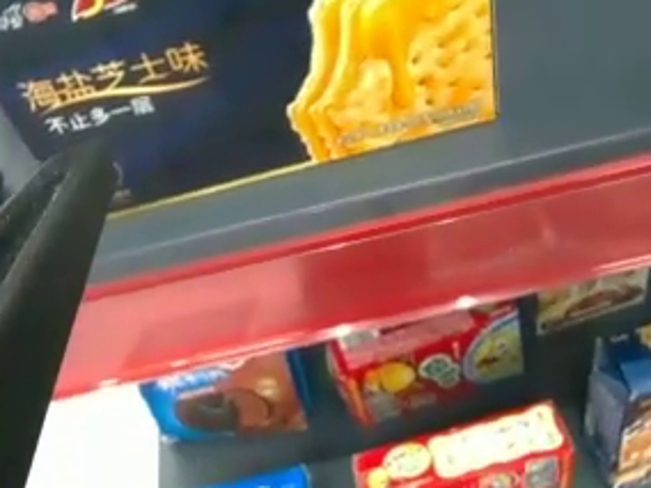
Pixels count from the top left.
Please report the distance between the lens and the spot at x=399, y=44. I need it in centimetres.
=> 22.5 cm
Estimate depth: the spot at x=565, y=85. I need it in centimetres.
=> 26.0 cm
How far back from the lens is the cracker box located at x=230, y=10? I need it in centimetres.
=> 20.9 cm
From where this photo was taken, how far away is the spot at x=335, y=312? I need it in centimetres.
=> 25.8 cm
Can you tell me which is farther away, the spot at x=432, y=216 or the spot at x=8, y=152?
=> the spot at x=8, y=152
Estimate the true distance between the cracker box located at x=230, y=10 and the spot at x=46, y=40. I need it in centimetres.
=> 5.2 cm
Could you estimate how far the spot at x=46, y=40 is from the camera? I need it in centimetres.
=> 20.8 cm
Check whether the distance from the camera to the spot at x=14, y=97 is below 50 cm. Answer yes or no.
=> yes
